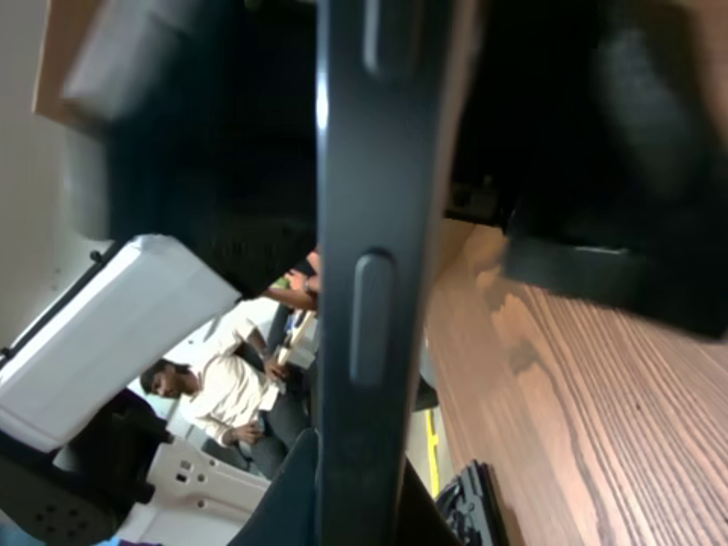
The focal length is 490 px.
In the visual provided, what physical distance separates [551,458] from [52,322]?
45.8cm

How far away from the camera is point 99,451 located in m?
0.319

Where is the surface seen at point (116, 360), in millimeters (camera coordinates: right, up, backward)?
(-134, -47, -260)

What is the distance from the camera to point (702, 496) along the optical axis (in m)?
0.357

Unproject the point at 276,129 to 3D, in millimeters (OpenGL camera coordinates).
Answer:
(-23, 38, -130)

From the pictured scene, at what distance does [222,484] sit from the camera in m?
0.364

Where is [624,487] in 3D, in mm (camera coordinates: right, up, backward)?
(217, -179, -413)

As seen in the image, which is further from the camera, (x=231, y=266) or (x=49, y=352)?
(x=49, y=352)

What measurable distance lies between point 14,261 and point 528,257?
11.481ft

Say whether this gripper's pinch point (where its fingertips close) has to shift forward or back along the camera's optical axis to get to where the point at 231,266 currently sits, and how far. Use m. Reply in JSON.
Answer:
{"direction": "forward", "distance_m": 0.133}

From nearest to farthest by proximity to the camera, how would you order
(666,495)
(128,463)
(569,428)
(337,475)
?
(337,475) < (128,463) < (666,495) < (569,428)

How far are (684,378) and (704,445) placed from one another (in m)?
0.056

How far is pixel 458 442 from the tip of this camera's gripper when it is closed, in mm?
603

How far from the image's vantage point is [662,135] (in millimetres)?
85

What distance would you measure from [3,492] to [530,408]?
48.3 centimetres

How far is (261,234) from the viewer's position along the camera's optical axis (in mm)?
222

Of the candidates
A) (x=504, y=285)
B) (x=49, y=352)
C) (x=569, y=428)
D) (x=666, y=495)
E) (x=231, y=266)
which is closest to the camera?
(x=231, y=266)

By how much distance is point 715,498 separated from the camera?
1.146 feet

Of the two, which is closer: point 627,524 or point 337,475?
point 337,475

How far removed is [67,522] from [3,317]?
3.427 metres

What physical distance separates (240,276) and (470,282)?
0.614 metres

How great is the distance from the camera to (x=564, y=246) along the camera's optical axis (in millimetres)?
110

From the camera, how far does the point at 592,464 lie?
1.479 ft

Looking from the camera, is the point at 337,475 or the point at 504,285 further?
the point at 504,285

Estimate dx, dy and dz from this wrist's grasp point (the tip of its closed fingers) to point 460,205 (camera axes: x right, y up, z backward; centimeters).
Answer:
(3.2, 5.5, -5.4)

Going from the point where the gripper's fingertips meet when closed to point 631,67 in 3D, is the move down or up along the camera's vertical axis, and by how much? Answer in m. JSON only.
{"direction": "up", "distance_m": 0.074}

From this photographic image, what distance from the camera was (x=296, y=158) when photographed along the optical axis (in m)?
0.131
